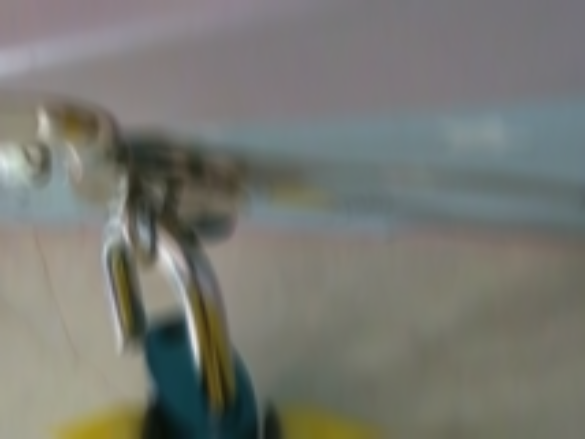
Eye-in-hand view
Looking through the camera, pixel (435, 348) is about 4 inches away.
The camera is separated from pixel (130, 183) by 3 inches.
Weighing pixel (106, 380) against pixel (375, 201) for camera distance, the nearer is pixel (375, 201).
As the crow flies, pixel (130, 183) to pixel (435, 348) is 2 inches.
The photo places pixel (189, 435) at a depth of 3 inches.
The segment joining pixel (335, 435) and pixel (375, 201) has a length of 1 inch.
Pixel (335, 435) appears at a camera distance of 3 inches.
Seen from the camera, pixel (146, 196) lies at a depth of 3 inches.
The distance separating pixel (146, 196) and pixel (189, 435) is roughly 1 inch.
